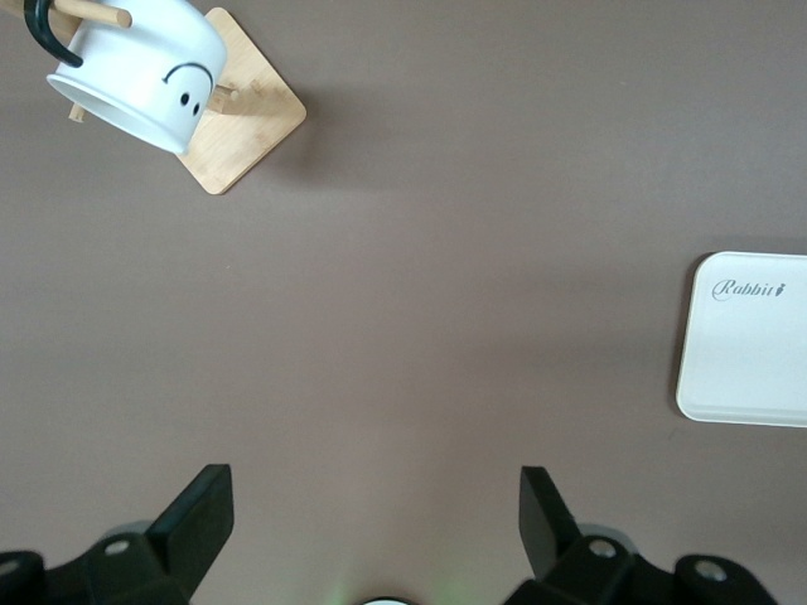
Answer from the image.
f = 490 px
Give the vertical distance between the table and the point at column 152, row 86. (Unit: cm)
28.5 cm
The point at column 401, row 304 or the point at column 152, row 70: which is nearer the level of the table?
the point at column 401, row 304
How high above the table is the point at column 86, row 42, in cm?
29.7 cm
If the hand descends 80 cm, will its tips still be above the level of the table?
no
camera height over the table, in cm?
62.1 cm
